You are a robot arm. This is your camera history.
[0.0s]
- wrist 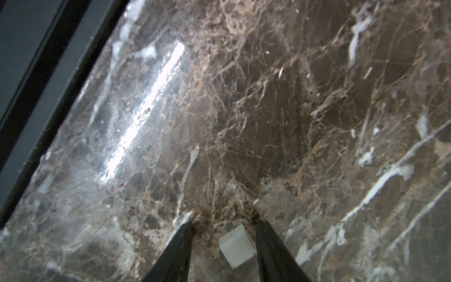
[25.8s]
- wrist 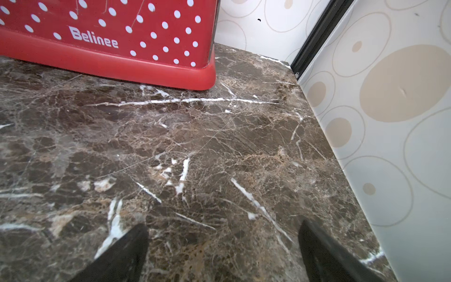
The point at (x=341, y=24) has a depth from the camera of 34.5 cm.
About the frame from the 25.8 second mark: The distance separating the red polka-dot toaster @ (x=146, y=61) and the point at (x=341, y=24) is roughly 40.9 cm.
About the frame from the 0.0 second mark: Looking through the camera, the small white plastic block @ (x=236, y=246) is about 9.7 cm away.
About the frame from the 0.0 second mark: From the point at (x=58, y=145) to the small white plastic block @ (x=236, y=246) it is 11.3 cm.
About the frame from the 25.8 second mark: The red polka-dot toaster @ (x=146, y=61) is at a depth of 19.1 cm.
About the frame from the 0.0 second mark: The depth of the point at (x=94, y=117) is 8.5 cm.
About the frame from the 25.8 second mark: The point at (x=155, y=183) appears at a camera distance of 15.7 cm.
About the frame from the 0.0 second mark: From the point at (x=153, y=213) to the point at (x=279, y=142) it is 8.6 cm.
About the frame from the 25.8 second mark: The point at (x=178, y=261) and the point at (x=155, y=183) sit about 6.7 cm from each other.
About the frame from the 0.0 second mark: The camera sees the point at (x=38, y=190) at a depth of 8.7 cm.
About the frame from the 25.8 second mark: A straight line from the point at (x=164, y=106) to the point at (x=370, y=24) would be 38.8 cm long.
